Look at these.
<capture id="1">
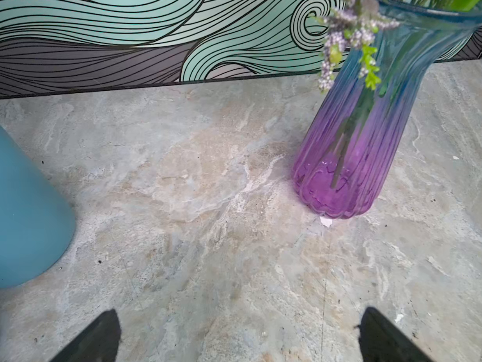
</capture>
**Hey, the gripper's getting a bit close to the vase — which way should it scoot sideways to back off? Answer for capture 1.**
left

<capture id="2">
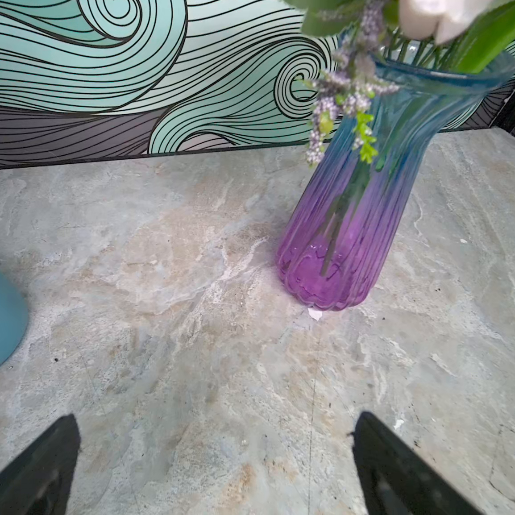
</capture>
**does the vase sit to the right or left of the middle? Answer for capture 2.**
right

